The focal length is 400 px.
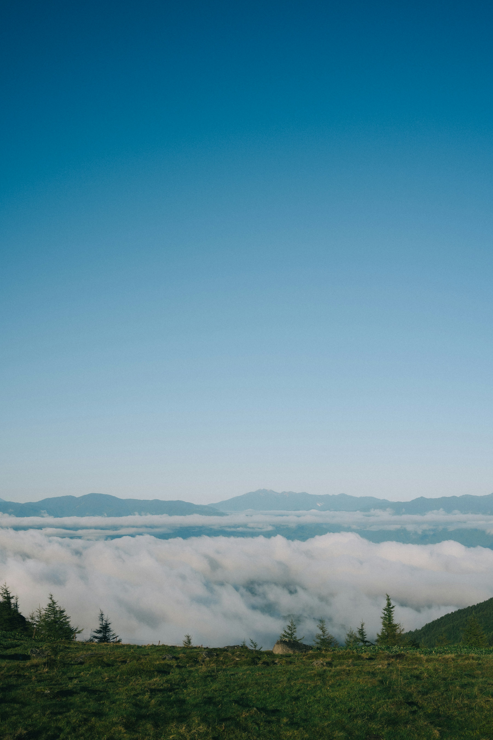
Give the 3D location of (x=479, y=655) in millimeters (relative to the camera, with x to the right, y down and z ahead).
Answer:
(21557, 26520, 36991)

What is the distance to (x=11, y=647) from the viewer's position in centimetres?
3701

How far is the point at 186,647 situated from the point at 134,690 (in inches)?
856

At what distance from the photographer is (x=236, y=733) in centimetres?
1767

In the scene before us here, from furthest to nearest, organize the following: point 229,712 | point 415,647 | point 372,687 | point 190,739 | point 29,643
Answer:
point 415,647 → point 29,643 → point 372,687 → point 229,712 → point 190,739

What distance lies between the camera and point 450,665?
3163 cm

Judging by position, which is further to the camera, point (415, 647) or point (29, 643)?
point (415, 647)

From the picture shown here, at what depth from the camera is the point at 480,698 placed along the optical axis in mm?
21676

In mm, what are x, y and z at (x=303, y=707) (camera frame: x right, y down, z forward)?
(3020, 17916, 21116)

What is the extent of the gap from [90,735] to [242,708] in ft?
25.8

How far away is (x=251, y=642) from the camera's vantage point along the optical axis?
65415mm

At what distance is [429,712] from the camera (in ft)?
65.6

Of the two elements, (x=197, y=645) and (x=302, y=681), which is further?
(x=197, y=645)

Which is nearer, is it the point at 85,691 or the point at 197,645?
the point at 85,691

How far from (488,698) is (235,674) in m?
16.1

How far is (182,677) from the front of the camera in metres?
27.2

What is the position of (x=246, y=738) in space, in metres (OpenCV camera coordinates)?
(-0.01, 16.03, 17.30)

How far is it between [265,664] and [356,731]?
17.1 meters

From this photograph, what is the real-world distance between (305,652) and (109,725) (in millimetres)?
30478

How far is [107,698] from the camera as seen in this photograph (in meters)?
21.6

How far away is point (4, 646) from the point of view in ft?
121

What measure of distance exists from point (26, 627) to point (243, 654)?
5542 cm

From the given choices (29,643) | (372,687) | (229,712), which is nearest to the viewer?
(229,712)
